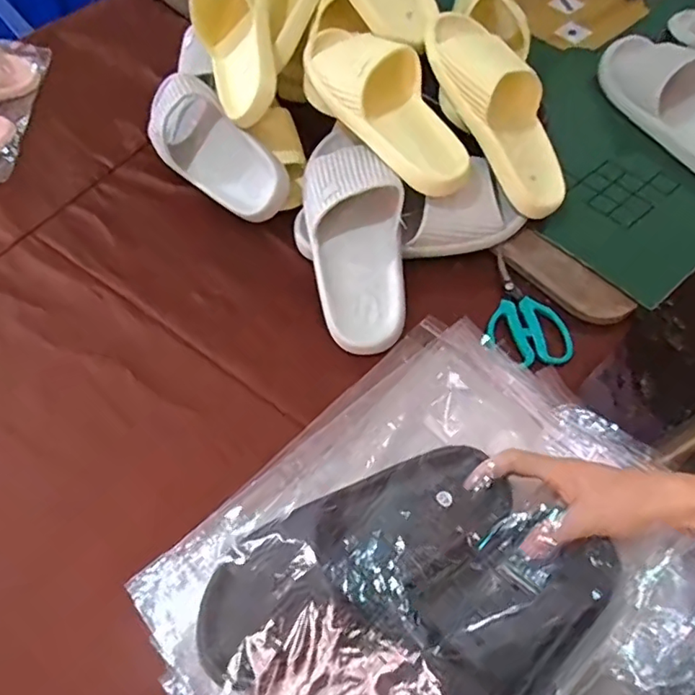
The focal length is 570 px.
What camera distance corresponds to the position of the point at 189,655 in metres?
0.460

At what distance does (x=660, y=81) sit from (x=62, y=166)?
80.7cm

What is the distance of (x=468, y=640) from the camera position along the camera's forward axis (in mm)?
429

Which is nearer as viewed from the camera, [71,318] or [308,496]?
[308,496]

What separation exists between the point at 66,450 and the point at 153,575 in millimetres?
175

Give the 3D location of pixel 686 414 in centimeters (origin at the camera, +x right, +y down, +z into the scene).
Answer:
(55.4, 10.9, 93.9)

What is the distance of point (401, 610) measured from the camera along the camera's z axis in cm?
38.6

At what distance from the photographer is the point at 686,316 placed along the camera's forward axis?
2.894ft

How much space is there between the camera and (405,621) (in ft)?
1.252

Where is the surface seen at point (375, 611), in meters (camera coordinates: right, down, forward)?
(0.019, 0.178, 0.388)

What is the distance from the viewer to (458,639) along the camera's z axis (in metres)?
0.432

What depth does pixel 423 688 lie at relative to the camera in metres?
0.369

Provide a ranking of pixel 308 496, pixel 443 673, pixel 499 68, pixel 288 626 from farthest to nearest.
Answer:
1. pixel 499 68
2. pixel 308 496
3. pixel 288 626
4. pixel 443 673

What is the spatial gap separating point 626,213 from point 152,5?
0.850 m

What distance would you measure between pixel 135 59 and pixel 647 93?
2.495 ft

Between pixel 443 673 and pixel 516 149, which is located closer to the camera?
pixel 443 673

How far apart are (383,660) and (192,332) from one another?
0.396m

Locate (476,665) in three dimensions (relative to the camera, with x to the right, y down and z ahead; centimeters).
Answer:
(9.5, 23.3, 42.2)

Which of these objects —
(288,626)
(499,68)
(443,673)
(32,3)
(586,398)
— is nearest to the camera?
(443,673)

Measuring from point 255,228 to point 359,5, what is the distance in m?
0.291

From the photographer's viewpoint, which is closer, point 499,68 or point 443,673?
point 443,673

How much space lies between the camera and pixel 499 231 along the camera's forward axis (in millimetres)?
650

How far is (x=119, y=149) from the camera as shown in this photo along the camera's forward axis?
806mm
